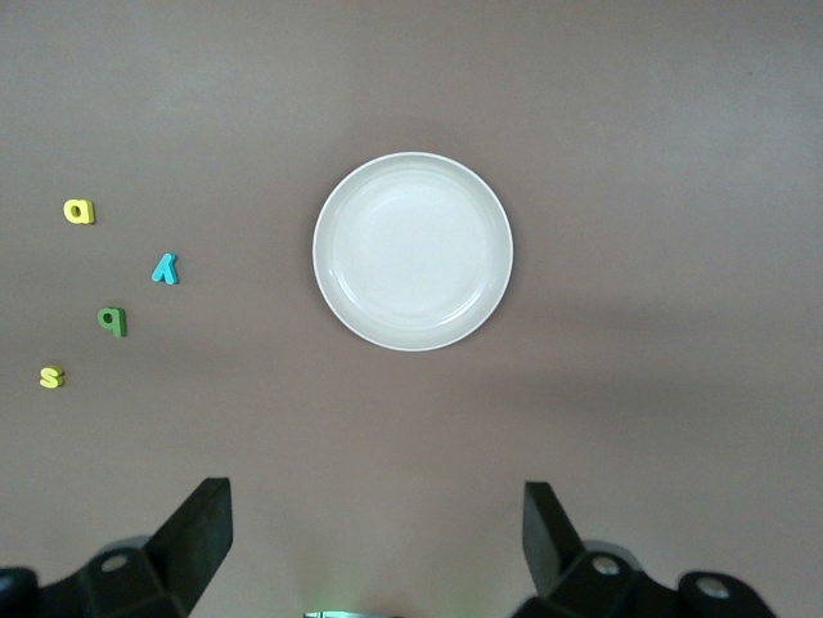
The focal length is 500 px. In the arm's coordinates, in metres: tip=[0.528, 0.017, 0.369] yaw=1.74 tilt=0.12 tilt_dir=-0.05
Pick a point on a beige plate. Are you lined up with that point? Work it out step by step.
Beige plate: at (413, 251)
Spot straight below the gripper: (409, 286)
Offset right in the image: about 0.004 m
Offset up in the image: about 0.037 m
Image right, in the arm's axes = (cos(yaw), sin(yaw)) = (cos(1.74), sin(1.74)) = (-0.168, 0.986)
Image up, in the arm's axes = (-sin(yaw), cos(yaw)) = (-0.986, -0.168)
Move = offset right * image right + offset up * image up = 0.004 * (-0.168, 0.986) + 0.037 * (-0.986, -0.168) = (-0.037, -0.002) m
Target = tip + move = (0.528, 0.017) + (-0.037, -0.002) = (0.491, 0.015) m
Distance to move = sqrt((-0.037)^2 + (-0.002)^2) = 0.037 m
Lined up (within 0.02 m)? 0.037 >= 0.02, so no
